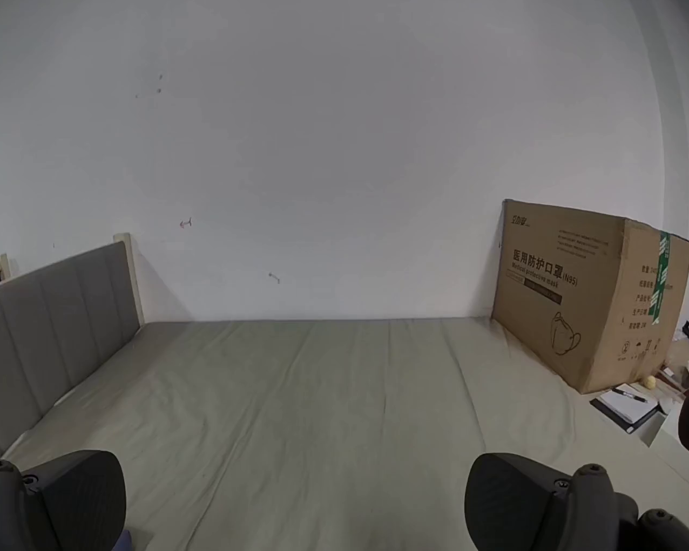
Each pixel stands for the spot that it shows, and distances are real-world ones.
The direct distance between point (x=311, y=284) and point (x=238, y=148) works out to 572 mm.
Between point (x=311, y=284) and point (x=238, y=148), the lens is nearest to point (x=238, y=148).
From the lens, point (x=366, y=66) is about 962 mm away.
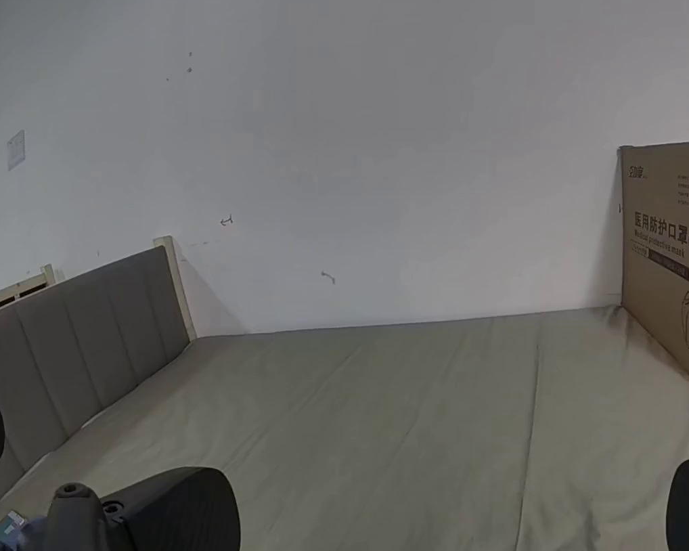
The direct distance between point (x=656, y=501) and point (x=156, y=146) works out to 1648 mm.
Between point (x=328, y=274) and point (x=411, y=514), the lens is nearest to point (x=411, y=514).
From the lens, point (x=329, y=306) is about 1251 mm away.
